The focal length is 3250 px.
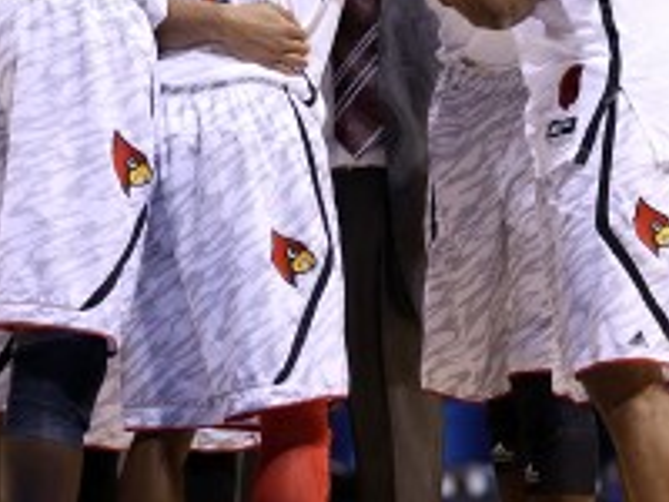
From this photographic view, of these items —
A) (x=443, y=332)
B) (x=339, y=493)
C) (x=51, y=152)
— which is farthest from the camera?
(x=339, y=493)

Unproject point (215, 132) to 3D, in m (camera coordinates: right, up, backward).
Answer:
(-0.21, 0.21, -5.79)

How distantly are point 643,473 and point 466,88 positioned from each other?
945 mm

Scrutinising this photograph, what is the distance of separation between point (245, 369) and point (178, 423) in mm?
227

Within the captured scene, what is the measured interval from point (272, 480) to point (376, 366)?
3.50 ft

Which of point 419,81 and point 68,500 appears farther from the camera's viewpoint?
point 419,81

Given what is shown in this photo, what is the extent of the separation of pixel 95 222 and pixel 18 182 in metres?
0.15

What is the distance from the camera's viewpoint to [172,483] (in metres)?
6.07

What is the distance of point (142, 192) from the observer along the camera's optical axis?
5.62 m

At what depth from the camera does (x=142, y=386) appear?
5901 millimetres

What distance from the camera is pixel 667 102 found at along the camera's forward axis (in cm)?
600

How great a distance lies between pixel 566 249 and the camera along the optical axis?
234 inches

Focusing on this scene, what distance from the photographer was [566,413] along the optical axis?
252 inches

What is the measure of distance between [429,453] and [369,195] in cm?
56

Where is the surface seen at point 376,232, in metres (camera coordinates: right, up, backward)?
(0.09, 0.04, -6.84)

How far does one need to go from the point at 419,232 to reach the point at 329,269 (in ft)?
3.70

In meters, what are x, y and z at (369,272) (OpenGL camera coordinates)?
(0.07, -0.05, -6.85)

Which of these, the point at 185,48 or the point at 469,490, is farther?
the point at 469,490

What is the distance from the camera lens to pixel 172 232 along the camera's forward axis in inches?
229

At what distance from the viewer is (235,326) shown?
5.71m

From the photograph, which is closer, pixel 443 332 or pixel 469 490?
pixel 443 332

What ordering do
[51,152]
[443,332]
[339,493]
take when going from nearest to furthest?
[51,152] → [443,332] → [339,493]

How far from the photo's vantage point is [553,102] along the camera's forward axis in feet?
19.8
